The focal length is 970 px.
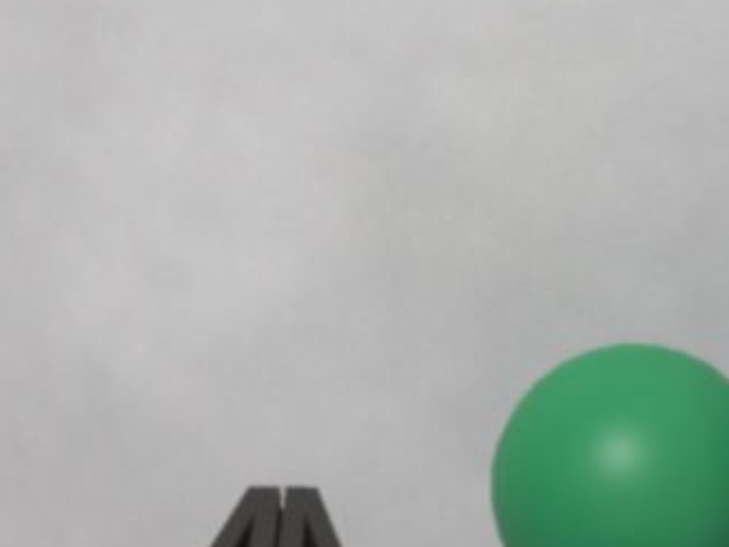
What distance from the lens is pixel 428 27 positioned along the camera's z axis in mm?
149

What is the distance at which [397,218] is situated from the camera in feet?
0.509

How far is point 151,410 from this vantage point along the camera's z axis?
175 millimetres

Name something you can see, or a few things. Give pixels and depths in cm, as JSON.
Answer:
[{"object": "ball", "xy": [630, 483], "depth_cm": 11.2}]

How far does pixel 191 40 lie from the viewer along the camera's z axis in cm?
16.1

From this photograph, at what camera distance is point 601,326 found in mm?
148

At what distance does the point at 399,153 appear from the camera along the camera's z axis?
0.153 meters

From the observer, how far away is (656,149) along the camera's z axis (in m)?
0.141
